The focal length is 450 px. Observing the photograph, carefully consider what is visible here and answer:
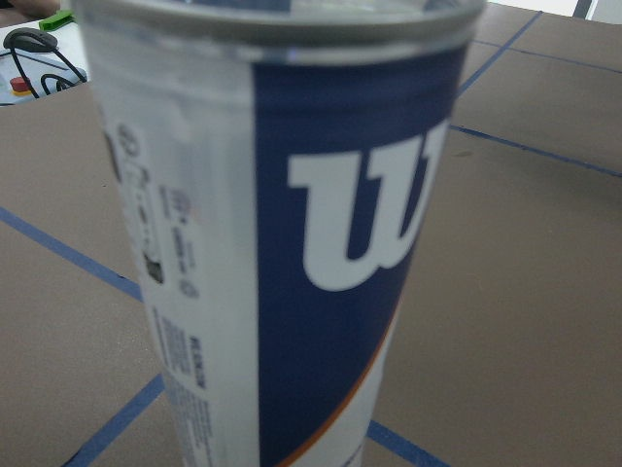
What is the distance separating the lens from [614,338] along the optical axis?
0.297m

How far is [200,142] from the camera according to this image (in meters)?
0.069

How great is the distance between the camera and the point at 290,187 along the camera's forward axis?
7.1cm

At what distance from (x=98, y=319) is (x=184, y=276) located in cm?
22.7

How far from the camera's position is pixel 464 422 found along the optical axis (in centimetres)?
24.4

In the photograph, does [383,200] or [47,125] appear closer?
[383,200]

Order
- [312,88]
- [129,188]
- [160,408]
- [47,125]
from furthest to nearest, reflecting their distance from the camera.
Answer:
[47,125], [160,408], [129,188], [312,88]

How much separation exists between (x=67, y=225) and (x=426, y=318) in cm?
28.1

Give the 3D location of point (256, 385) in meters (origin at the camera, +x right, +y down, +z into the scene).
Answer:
(-0.013, 0.035, 0.105)

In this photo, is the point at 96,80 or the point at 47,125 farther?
the point at 47,125

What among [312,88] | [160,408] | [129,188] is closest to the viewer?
[312,88]

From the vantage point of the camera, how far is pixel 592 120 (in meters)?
0.579

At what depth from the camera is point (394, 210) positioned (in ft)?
0.273

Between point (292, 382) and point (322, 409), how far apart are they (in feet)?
0.052

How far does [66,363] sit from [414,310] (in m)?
0.216

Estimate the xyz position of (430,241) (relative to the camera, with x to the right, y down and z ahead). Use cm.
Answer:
(9.6, 0.5, 36.5)

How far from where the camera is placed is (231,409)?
11.4 centimetres

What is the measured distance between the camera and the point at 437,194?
0.421m

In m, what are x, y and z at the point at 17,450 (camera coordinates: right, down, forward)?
(-0.143, 0.105, 0.218)

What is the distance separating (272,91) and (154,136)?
0.023m

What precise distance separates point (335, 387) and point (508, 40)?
0.925 meters

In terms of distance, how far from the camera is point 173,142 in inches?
2.78
